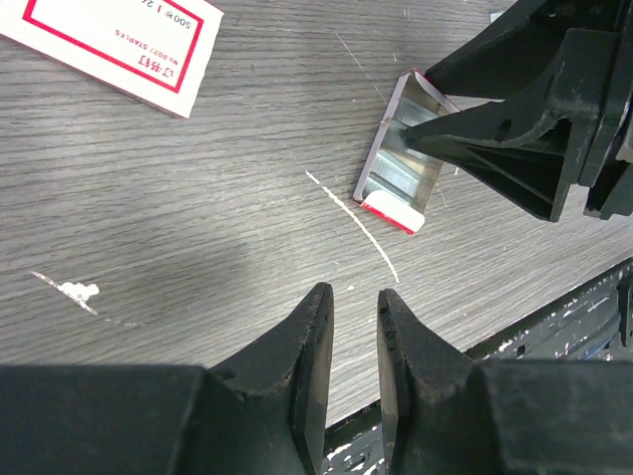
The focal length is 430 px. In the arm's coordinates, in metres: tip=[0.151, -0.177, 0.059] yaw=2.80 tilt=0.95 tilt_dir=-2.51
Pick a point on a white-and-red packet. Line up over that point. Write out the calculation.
White-and-red packet: pixel (138, 42)
Spot straight below the gripper: (281, 272)
Gap right in the image ≈ -0.055 m
Gap up in the image ≈ 0.082 m
Image right, in the arm's axes = (cos(yaw), sin(yaw)) = (cos(2.80), sin(2.80)) = (-0.942, 0.335)
Image up, in the arm's axes = (-sin(yaw), cos(yaw)) = (-0.335, -0.942)
Move = gap right × image right + gap up × image up = -0.055 × (-0.942, 0.335) + 0.082 × (-0.335, -0.942) = (0.024, -0.096) m
Goal = tip + move = (0.151, -0.177) + (0.024, -0.096) = (0.175, -0.273) m
Distance to move = √(0.024² + (-0.096)²) = 0.099 m
Lined up already (within 0.02 m)? 0.099 ≥ 0.02, so no
